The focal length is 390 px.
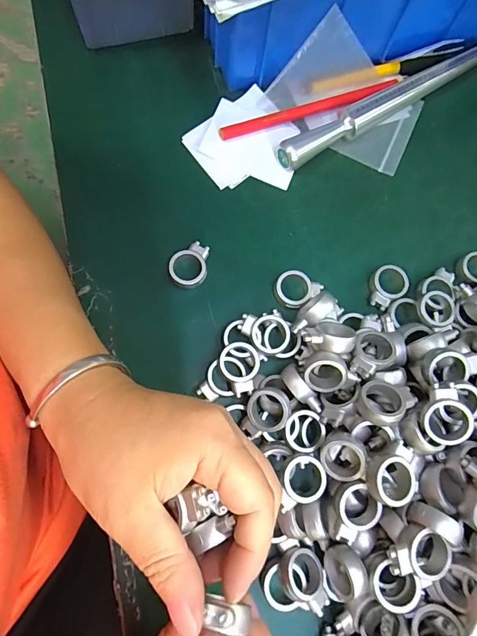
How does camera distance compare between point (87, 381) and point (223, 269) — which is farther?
point (223, 269)

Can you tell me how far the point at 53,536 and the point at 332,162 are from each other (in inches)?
14.19

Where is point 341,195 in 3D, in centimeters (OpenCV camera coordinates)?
(8.0, -9.5, 30.2)

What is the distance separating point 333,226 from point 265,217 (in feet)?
0.171

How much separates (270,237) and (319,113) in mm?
113

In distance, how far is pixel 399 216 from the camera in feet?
1.003

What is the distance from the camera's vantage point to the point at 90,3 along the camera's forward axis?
27.6 cm

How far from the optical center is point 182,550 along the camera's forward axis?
0.158 metres

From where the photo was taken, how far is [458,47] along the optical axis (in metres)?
0.318

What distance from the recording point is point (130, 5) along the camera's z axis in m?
0.286

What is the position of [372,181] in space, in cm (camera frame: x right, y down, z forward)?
(10.6, -10.8, 30.8)

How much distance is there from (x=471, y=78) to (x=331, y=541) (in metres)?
0.387

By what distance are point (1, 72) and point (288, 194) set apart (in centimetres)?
138.4

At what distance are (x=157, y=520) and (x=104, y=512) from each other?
0.021 m

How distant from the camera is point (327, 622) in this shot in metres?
0.230

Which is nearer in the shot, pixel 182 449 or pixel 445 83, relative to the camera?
pixel 182 449

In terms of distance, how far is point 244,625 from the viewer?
16.6cm

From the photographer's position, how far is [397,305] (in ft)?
0.910

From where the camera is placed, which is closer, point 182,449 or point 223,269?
point 182,449

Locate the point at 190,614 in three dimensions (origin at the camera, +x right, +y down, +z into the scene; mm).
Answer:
(-19, 115, 151)

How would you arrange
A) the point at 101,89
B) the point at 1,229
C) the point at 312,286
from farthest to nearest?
1. the point at 101,89
2. the point at 312,286
3. the point at 1,229

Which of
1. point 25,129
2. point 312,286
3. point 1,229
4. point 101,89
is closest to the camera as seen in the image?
point 1,229

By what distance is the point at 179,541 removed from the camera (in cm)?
15.9
